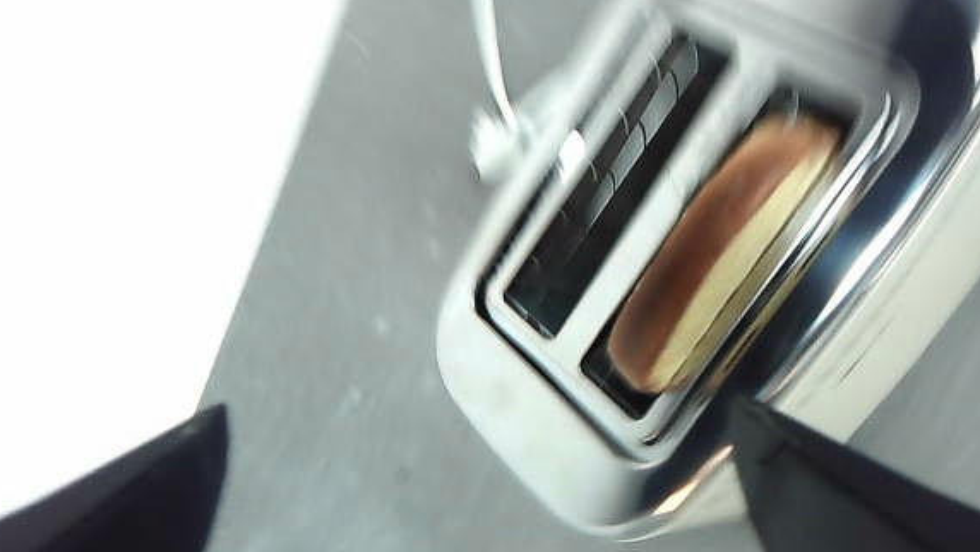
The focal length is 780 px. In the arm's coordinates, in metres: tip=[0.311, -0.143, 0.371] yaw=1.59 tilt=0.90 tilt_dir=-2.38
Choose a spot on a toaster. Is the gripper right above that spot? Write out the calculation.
Toaster: pixel (794, 7)
Going straight down, the gripper lands at: (942, 453)
Offset right in the picture ≈ 0.012 m, ignoring height (the point only appears left of the landing spot because of the viewpoint)
Offset up in the picture ≈ 0.156 m
Picture right, in the arm's axes = (cos(yaw), sin(yaw)) = (cos(1.59), sin(1.59)) = (-0.019, 1.000)
Picture up, in the arm's axes = (-sin(yaw), cos(yaw)) = (-1.000, -0.019)
Move = offset right * picture right + offset up * picture up = 0.012 * (-0.019, 1.000) + 0.156 * (-1.000, -0.019) = (-0.156, 0.009) m
Target = tip + move = (0.311, -0.143) + (-0.156, 0.009) = (0.155, -0.134) m
Length of the move = sqrt((-0.156)^2 + 0.009^2) = 0.156 m
Lined up (within 0.02 m)? 0.156 >= 0.02, so no
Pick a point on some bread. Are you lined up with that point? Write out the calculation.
Bread: pixel (739, 210)
Going straight down, the gripper lands at: (942, 453)
Offset right in the picture ≈ -0.005 m
Offset up in the picture ≈ 0.075 m
Picture right, in the arm's axes = (cos(yaw), sin(yaw)) = (cos(1.59), sin(1.59)) = (-0.019, 1.000)
Picture up, in the arm's axes = (-sin(yaw), cos(yaw)) = (-1.000, -0.019)
Move = offset right * picture right + offset up * picture up = -0.005 * (-0.019, 1.000) + 0.075 * (-1.000, -0.019) = (-0.075, -0.006) m
Target = tip + move = (0.311, -0.143) + (-0.075, -0.006) = (0.236, -0.149) m
Length of the move = sqrt((-0.075)^2 + (-0.006)^2) = 0.075 m
Lined up (within 0.02 m)? 0.075 >= 0.02, so no
